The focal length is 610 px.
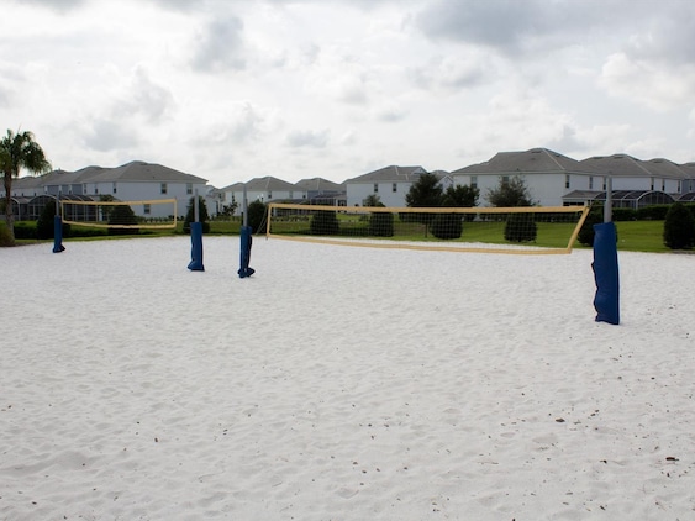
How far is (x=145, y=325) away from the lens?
8256 millimetres

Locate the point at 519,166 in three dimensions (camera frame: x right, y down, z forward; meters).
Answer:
(13.69, -7.54, 48.90)

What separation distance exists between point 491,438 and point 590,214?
21.8 m

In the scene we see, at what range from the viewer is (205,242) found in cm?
2537

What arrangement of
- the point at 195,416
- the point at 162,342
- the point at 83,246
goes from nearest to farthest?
the point at 195,416, the point at 162,342, the point at 83,246

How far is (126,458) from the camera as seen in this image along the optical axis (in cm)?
409

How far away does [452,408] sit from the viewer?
16.3ft

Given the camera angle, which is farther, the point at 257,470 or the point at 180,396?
the point at 180,396

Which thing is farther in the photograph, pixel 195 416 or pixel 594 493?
pixel 195 416

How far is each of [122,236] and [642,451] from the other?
2785cm

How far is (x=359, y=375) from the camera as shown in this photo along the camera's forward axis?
19.3 feet

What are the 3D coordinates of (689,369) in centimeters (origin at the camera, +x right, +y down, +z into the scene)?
(337, 108, 602)

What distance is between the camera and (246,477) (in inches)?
149

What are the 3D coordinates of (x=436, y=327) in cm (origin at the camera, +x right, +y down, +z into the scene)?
(116, 88, 799)

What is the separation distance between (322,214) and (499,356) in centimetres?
2598

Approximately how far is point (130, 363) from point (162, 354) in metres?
0.40

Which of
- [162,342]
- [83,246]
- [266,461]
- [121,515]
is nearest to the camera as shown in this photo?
[121,515]

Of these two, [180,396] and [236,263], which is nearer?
[180,396]

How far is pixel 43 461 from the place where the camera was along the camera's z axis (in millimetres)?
4069

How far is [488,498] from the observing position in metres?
3.50

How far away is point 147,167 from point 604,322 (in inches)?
2218

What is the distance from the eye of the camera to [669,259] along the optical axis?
16863 millimetres

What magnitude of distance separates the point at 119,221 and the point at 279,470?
31962 mm
